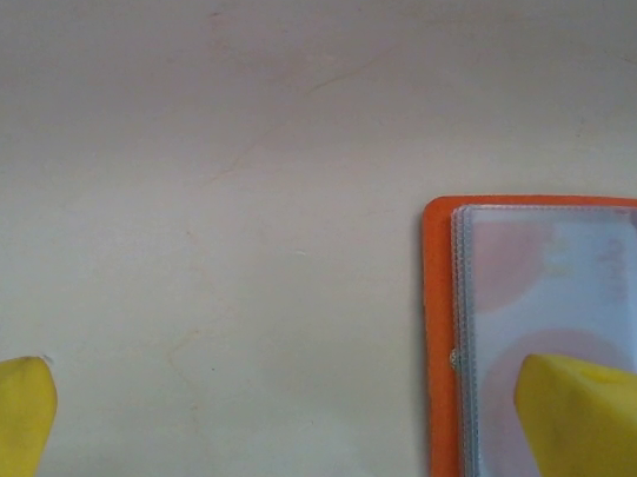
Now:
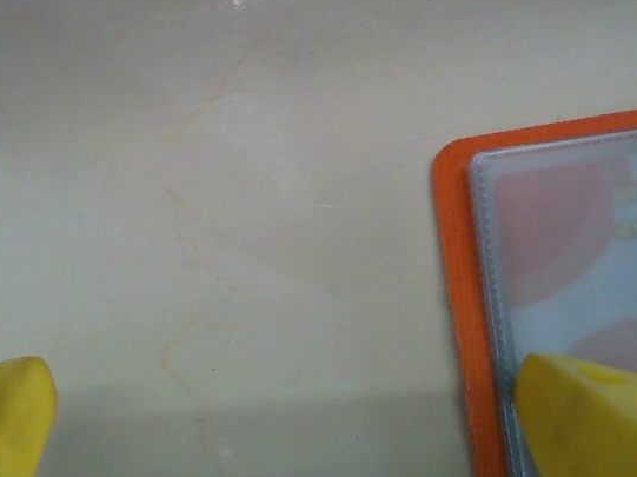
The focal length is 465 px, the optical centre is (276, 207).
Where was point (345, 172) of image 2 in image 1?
[316, 230]
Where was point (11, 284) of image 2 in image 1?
[50, 295]
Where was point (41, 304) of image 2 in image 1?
[75, 312]
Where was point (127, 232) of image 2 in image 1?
[153, 261]
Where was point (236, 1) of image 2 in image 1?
[249, 106]
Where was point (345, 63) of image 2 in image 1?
[321, 157]
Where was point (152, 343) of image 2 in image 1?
[163, 346]
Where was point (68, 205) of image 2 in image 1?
[107, 236]
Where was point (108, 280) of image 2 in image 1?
[133, 296]
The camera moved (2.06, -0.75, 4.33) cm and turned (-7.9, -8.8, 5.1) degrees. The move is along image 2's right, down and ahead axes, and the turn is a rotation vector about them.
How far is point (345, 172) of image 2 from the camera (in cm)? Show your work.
In image 1: (316, 230)
Lens distortion: small
With the camera's turn undone = (316, 230) rotated by (7.9, 8.8, -5.1) degrees = (389, 158)
Shift in x = 389 - 345 = 44 px
Pixels from centre = 389 - 276 = 113 px
Depth = (focal length * move right - pixels from centre * move ahead) / shift = (465 * 2.06 - 113 * 4.33) / 44 = (957.9 - 489.29) / 44 = 468.61 / 44 = 10.7 cm
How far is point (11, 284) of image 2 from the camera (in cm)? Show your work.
In image 1: (50, 295)
Lens distortion: small
With the camera's turn undone = (50, 295) rotated by (7.9, 8.8, -5.1) degrees = (141, 242)
Shift in x = 141 - 11 = 130 px
Pixels from centre = 141 - 276 = -135 px
Depth = (focal length * move right - pixels from centre * move ahead) / shift = (465 * 2.06 - (-135) * 4.33) / 130 = (957.9 - (-584.55)) / 130 = 1542.45 / 130 = 11.9 cm
